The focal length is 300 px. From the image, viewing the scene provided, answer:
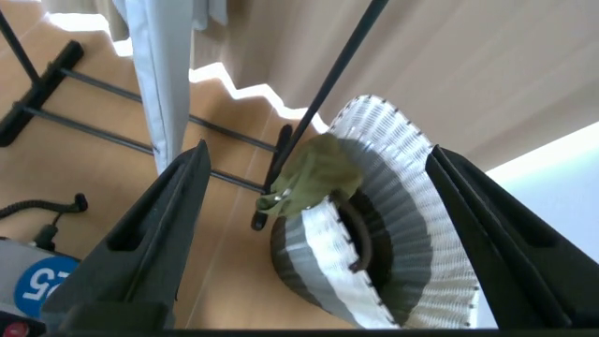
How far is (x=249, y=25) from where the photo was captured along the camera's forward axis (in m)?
0.816

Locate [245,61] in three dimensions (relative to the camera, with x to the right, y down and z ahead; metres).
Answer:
(-0.161, -0.333, 0.941)

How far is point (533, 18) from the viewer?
2.229 ft

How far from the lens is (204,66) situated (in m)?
1.004

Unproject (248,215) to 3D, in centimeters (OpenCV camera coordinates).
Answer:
(-14.8, 14.3, 91.7)

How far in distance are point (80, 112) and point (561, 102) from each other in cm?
129.7

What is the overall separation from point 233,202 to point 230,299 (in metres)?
0.270

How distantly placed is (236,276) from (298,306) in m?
0.202

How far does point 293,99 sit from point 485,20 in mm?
589

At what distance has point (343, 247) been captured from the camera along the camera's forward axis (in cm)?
51.3

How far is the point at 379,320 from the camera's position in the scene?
0.509 meters

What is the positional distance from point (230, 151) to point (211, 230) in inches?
10.00

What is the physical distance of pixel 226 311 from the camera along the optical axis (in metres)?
0.818

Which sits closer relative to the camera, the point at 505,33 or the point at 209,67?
the point at 505,33

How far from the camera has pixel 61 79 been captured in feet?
2.772

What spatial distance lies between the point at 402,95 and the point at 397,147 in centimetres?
38.0

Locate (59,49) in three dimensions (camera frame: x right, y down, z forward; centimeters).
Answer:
(-67.6, -33.8, 85.0)

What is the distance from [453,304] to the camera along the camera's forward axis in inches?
23.75

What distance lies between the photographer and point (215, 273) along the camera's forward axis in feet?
2.751
